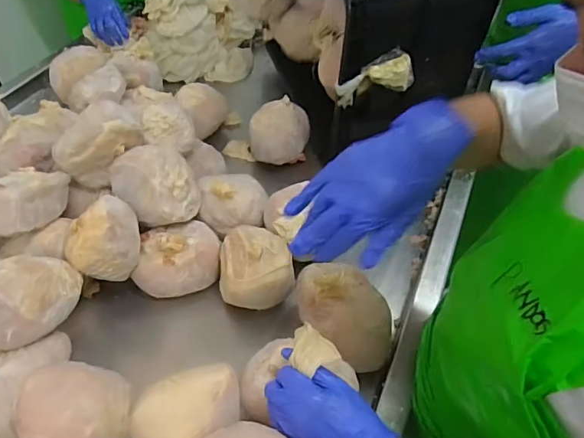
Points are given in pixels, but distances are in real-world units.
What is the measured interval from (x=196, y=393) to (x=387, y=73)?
22.40 inches

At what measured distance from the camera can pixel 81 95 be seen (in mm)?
944

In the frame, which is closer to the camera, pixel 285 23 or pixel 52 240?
pixel 52 240

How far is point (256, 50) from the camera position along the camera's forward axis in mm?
1284

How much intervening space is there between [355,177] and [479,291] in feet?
0.537

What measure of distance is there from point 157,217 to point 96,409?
1.000 ft

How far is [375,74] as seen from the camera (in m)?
0.804

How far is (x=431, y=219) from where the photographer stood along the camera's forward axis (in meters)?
0.860

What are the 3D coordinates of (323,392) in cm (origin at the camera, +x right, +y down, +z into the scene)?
(2.9, 16.8, 46.5)

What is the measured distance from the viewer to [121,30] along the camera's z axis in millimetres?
1219

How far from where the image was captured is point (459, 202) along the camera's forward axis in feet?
2.765

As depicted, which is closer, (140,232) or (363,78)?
(140,232)

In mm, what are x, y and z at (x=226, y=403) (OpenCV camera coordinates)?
(-76, 211, 534)

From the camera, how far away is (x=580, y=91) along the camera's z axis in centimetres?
34.7

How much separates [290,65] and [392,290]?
607 millimetres

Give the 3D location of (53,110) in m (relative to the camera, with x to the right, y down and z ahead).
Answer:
(-0.469, -0.213, 0.902)

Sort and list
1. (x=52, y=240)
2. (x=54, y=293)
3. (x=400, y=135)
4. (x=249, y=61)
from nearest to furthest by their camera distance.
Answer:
(x=400, y=135) → (x=54, y=293) → (x=52, y=240) → (x=249, y=61)

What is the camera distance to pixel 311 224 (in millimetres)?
443

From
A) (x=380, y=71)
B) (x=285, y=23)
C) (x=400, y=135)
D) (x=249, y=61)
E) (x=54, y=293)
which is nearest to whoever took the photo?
(x=400, y=135)

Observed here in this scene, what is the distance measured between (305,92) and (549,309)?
2.754 ft

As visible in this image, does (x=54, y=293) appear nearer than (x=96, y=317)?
Yes

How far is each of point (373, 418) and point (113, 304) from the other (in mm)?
458

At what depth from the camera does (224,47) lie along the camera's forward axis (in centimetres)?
125.4
